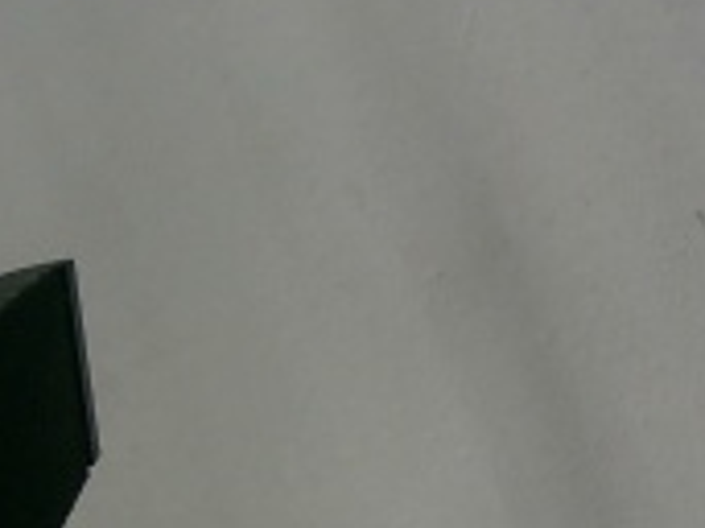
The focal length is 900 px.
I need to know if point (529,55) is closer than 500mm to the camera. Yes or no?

Yes

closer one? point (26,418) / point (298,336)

Point (26,418)

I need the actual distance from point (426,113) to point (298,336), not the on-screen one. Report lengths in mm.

Approximately 70mm

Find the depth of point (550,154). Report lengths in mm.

Approximately 238mm

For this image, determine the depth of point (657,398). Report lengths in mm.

Approximately 233mm

